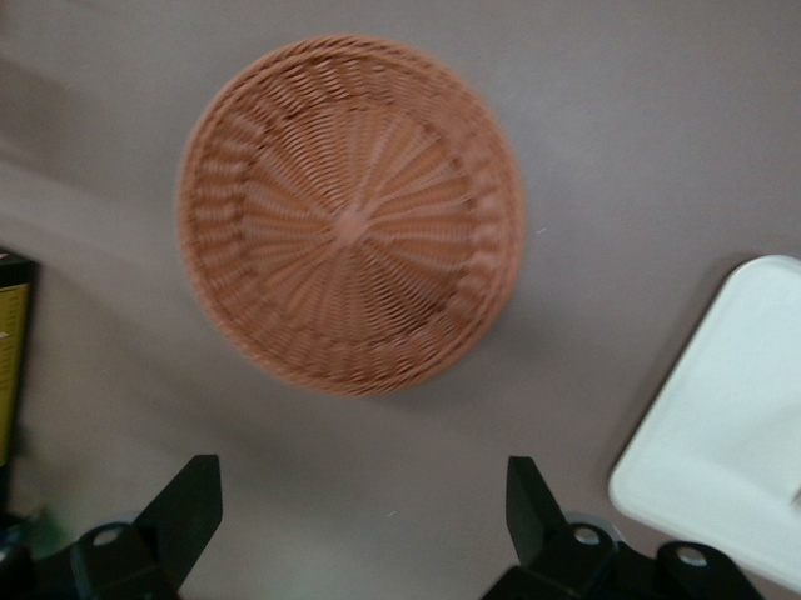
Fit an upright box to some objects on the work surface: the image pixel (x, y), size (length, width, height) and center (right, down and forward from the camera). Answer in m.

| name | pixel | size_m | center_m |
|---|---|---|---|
| round wicker basket | [351, 210] | [0.282, 0.279, 0.057] | [-0.044, -0.066, 0.424] |

